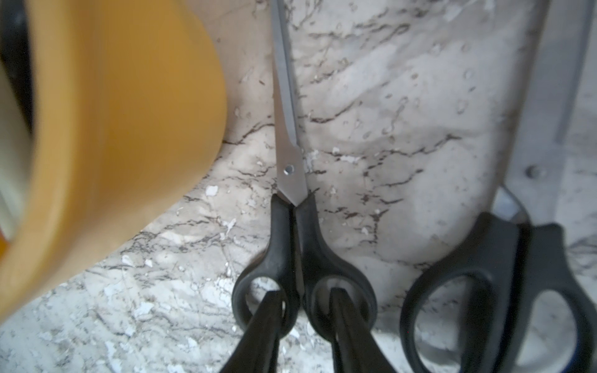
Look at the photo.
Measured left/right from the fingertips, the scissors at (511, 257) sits 0.075 m to the right.
